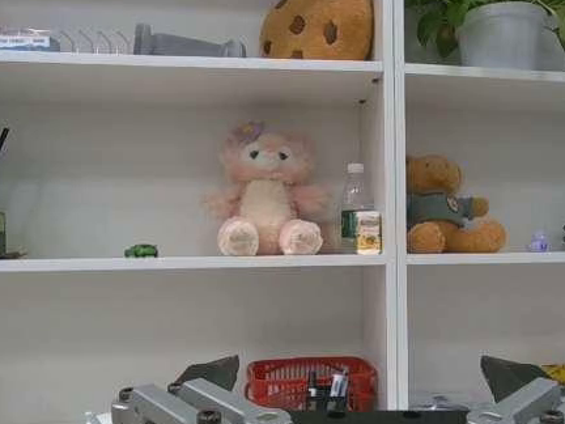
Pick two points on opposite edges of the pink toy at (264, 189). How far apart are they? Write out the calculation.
True size ≈ 19.0 cm
Edges: (226, 189), (323, 189)
Size in pixels = 323 − 226 = 97 px
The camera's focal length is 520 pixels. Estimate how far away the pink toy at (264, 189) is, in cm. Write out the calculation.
Depth = focal length × true size / size in pixels = 520 × 19.0 / 97 = 101.9 cm
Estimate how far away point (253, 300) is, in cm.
112.2
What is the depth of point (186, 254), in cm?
110.3
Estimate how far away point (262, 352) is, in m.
1.13
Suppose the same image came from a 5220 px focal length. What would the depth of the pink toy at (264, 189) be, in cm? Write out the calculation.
Depth = focal length × true size / size in pixels = 5220 × 19.0 / 97 = 1022.5 cm
